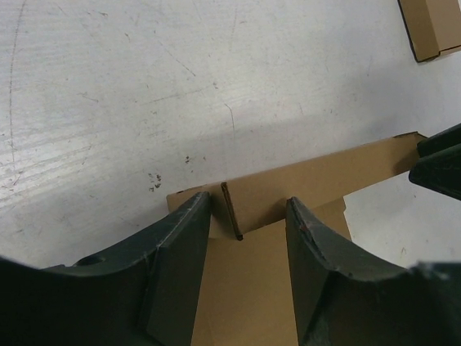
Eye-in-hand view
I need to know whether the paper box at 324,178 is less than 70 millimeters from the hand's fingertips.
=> yes
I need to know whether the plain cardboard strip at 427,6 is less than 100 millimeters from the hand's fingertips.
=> no
